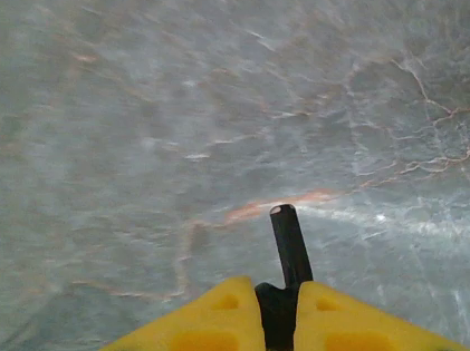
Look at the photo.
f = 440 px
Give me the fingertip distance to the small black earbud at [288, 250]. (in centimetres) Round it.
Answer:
2
